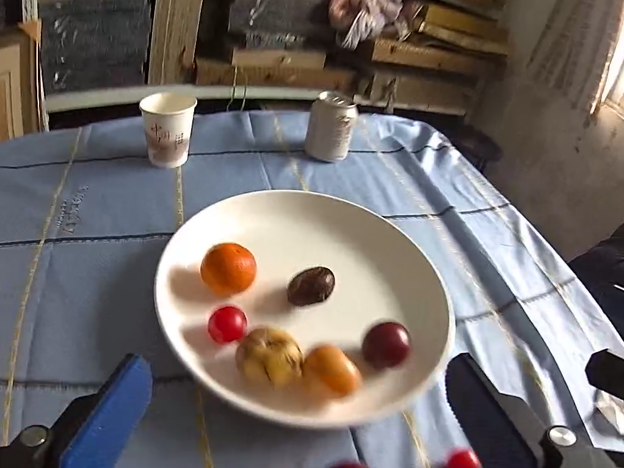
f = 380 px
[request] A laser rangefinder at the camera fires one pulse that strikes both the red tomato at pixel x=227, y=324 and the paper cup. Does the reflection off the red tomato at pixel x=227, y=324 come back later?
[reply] no
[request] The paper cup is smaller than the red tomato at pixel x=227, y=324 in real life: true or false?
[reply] false
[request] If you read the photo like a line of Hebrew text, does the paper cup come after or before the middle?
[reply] after
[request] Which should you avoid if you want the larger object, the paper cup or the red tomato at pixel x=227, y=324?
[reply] the red tomato
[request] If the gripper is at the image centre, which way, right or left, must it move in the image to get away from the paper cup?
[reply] right
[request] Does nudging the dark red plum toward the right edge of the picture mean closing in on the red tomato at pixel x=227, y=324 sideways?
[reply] no
